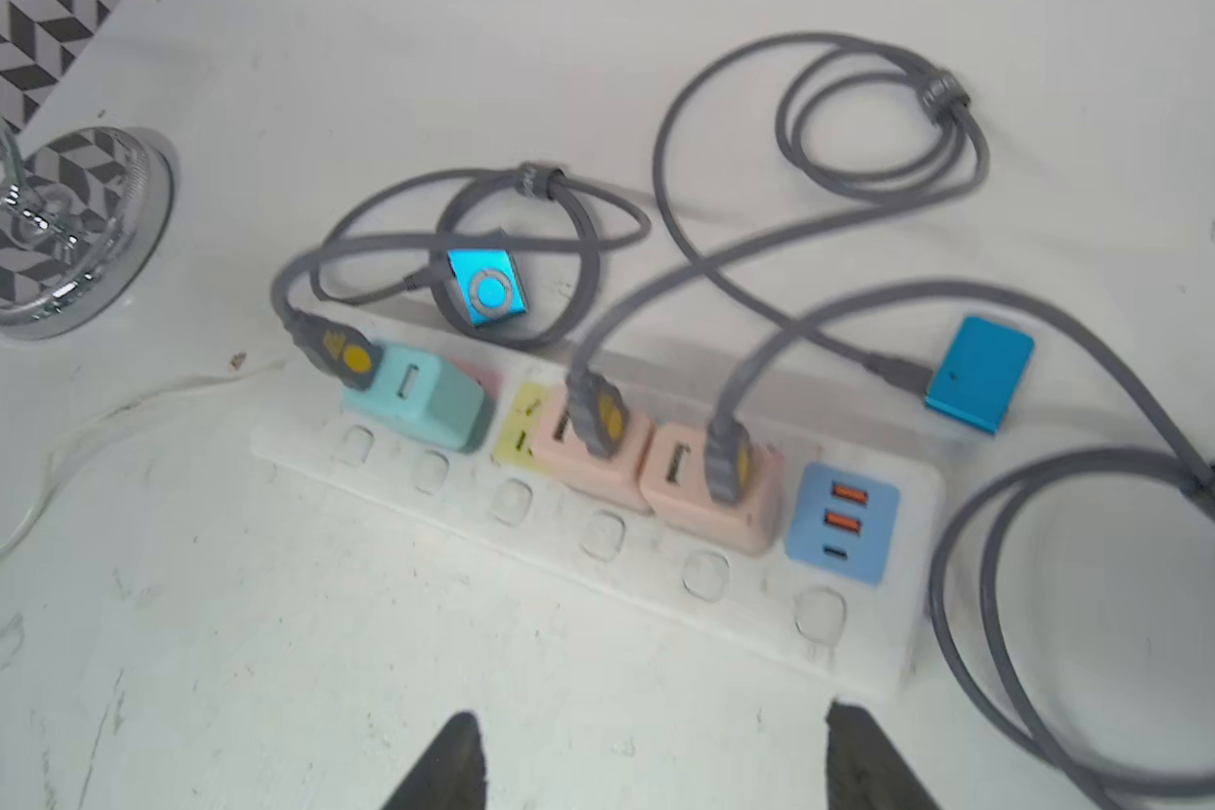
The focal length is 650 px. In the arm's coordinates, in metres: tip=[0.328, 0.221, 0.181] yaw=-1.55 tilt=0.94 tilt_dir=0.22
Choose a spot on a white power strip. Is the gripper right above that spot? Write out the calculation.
White power strip: at (609, 542)
Spot straight below the gripper: (746, 720)
Gap right in the picture ≈ -0.046 m
Gap up in the picture ≈ 0.058 m
Picture right, in the arm's axes = (cos(yaw), sin(yaw)) = (cos(-1.55), sin(-1.55)) = (0.021, -1.000)
Picture up, in the arm's axes = (-sin(yaw), cos(yaw)) = (1.000, 0.021)
Move = gap right · picture right + gap up · picture up = -0.046 · (0.021, -1.000) + 0.058 · (1.000, 0.021) = (0.057, 0.047) m
Goal = tip + move = (0.328, 0.221) + (0.057, 0.047) = (0.385, 0.268) m
Length of the move = √(0.057² + 0.047²) = 0.074 m
Lined up (within 0.02 m)? 0.074 ≥ 0.02, so no
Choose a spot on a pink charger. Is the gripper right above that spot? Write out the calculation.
Pink charger: at (708, 482)
Spot straight below the gripper: (746, 720)
Gap right in the picture ≈ -0.002 m
Gap up in the picture ≈ 0.067 m
Picture right, in the arm's axes = (cos(yaw), sin(yaw)) = (cos(-1.55), sin(-1.55)) = (0.021, -1.000)
Picture up, in the arm's axes = (-sin(yaw), cos(yaw)) = (1.000, 0.021)
Move = gap right · picture right + gap up · picture up = -0.002 · (0.021, -1.000) + 0.067 · (1.000, 0.021) = (0.067, 0.003) m
Goal = tip + move = (0.328, 0.221) + (0.067, 0.003) = (0.395, 0.224) m
Length of the move = √(0.067² + 0.003²) = 0.067 m
Lined up (within 0.02 m)? 0.067 ≥ 0.02, so no
